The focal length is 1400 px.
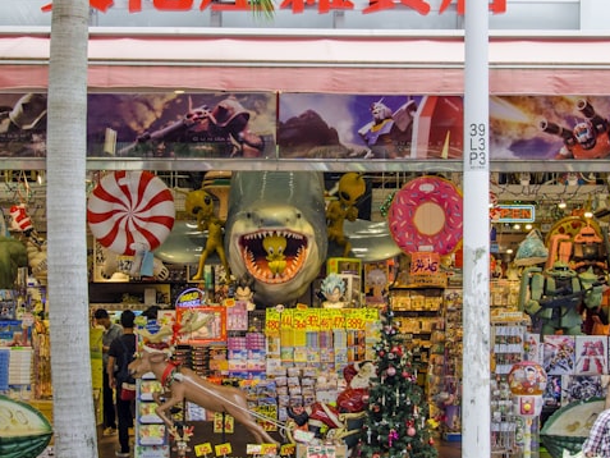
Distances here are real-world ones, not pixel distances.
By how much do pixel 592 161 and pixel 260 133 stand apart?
337 cm

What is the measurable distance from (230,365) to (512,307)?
4.24 m

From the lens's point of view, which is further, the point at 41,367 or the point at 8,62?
the point at 41,367

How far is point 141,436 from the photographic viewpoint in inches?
571

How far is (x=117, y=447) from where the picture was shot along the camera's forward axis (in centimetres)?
1719

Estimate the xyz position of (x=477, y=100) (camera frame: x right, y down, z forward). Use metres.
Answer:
(1.19, -0.88, 9.66)

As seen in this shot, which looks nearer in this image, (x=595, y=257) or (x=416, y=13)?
(x=416, y=13)

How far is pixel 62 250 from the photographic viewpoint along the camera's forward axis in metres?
9.93

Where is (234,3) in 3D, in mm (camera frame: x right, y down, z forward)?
(-738, -2369, 14614)

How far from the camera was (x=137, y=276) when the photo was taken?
16.8 m

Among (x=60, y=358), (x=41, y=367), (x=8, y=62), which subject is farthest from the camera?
(x=41, y=367)

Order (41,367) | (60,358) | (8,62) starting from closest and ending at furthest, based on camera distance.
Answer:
(60,358) < (8,62) < (41,367)

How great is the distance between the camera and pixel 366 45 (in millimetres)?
14020

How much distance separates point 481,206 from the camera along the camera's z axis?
965cm

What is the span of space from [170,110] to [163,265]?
15.2ft

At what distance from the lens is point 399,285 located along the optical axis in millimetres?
18042

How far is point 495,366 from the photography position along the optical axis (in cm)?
1489

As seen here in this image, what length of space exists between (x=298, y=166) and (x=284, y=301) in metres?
2.08

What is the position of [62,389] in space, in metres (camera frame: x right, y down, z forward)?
(-1.72, 1.14, 9.93)

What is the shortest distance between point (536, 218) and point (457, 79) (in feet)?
20.2

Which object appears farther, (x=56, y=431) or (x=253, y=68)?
(x=253, y=68)

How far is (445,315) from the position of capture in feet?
56.5

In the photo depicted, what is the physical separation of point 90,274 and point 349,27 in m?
6.22
